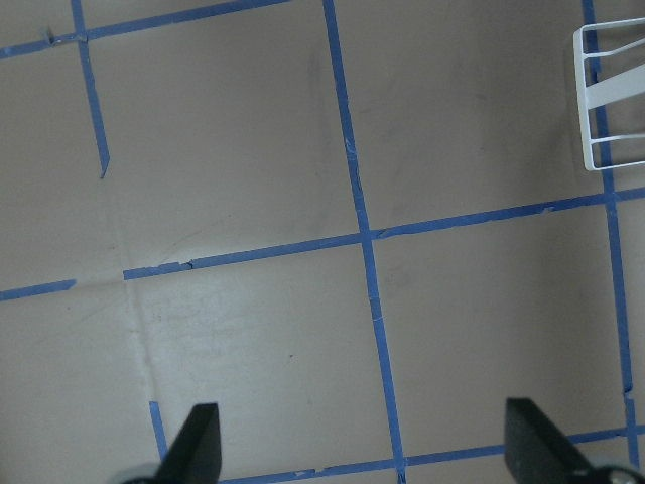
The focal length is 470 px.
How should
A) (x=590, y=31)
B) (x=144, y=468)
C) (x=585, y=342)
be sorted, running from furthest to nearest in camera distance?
(x=144, y=468) > (x=585, y=342) > (x=590, y=31)

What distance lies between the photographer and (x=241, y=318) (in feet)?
1.574

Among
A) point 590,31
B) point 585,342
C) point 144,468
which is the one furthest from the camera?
point 144,468

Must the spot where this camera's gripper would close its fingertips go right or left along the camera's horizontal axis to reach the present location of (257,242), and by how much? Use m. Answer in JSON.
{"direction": "left", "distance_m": 0.079}

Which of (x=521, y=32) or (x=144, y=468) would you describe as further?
(x=144, y=468)

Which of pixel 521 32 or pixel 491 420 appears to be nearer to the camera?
pixel 521 32

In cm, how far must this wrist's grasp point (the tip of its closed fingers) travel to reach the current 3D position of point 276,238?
32.1

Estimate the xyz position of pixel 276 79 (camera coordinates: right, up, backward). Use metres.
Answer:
(-0.046, 0.157, -0.452)

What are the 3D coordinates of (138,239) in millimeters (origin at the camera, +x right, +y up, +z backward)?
(-188, 3, -475)

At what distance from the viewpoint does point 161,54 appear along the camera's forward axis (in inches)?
17.87

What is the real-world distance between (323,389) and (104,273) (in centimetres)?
25.4

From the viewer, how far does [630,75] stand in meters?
0.363

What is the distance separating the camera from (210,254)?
1.554ft

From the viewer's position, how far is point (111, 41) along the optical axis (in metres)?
0.455

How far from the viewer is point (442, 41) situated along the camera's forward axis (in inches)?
17.38

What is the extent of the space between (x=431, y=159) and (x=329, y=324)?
0.631 feet

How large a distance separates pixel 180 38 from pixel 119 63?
0.215 ft

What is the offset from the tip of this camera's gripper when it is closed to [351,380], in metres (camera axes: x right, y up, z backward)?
(0.016, -0.085, -0.322)

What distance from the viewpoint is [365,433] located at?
1.599 ft

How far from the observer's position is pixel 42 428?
0.502 metres

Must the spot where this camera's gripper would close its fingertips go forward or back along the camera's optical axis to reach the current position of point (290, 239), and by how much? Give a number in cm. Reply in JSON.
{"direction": "forward", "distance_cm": 30.8}

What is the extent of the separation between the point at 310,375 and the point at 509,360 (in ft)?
0.661

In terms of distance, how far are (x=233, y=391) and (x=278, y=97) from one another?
0.302 meters

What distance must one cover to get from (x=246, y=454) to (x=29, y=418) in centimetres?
23.7

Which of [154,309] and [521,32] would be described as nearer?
[521,32]

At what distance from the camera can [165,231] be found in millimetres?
473

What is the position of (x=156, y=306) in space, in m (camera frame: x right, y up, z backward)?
(-0.172, -0.066, -0.482)
